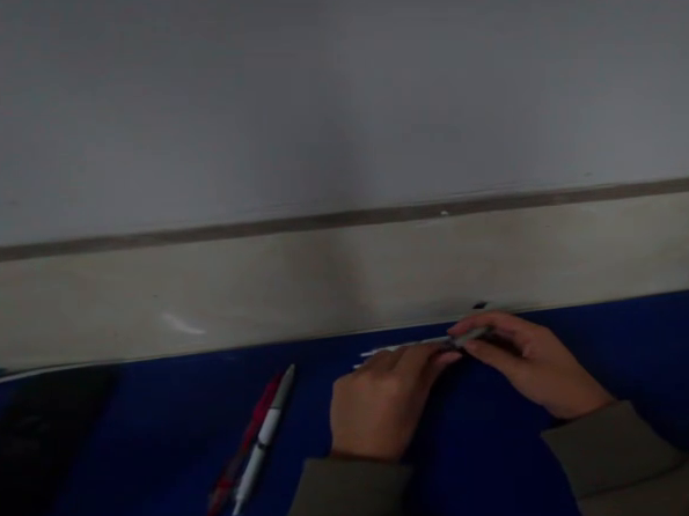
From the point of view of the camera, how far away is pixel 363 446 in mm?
266

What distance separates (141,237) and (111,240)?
0.068 feet

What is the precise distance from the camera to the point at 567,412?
252 millimetres

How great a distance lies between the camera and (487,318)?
1.019 ft

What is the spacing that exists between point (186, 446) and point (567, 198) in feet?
1.45

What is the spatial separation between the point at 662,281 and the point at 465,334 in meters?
0.24

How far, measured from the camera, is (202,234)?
0.29m

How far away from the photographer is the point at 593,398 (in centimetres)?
25.0

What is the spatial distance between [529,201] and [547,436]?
239 millimetres

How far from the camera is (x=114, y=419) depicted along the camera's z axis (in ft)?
1.31

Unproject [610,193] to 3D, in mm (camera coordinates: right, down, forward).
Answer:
(199, -66, 252)

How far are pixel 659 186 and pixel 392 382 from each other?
0.28m

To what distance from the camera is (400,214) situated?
271mm

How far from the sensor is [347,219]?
0.28 m

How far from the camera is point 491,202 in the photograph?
0.854 ft

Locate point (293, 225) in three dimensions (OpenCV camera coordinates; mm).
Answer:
(-34, -30, 282)

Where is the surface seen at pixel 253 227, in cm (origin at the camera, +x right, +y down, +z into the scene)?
(-6.0, -2.8, 28.5)
